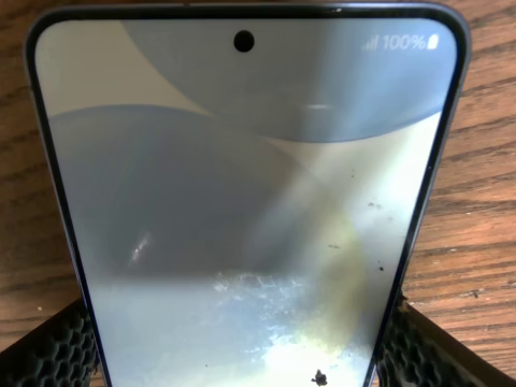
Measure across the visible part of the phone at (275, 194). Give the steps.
True size ≈ 7.1 cm
Edge pixels: (57, 196), (428, 194)
Size in the image = √((428 − 57)² + (196 − 194)²) = 371 px
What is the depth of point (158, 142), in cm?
6.2
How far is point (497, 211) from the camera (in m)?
0.082
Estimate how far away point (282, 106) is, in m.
0.058
